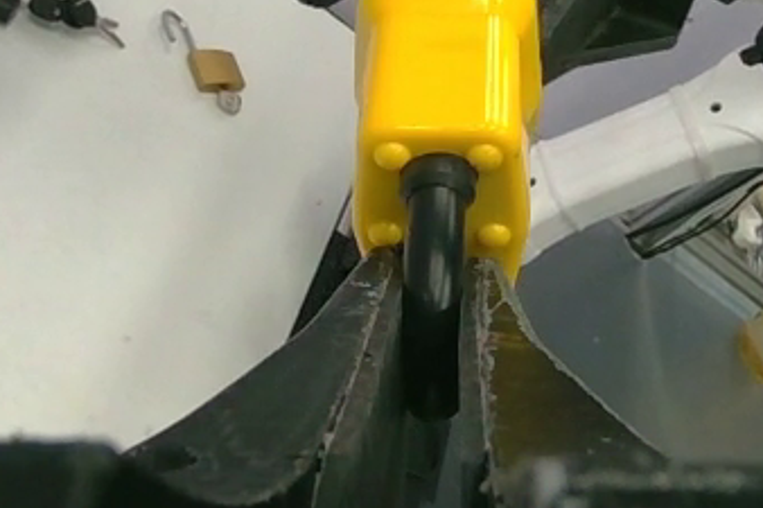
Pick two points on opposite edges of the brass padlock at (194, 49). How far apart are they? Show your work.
Physical span: about 8.5 cm
Edges: (161, 16), (241, 96)
Span in pixels = sqrt((241 - 161)^2 + (96 - 16)^2) = 113 px
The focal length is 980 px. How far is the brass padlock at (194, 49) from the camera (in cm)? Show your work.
Depth = focal length * physical span / span in pixels = 980 * 8.5 / 113 = 73.7 cm
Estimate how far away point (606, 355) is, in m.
0.862
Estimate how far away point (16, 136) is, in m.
0.609
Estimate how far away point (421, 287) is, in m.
0.126
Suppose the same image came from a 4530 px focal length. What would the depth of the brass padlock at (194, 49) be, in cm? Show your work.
Depth = focal length * physical span / span in pixels = 4530 * 8.5 / 113 = 340.8 cm
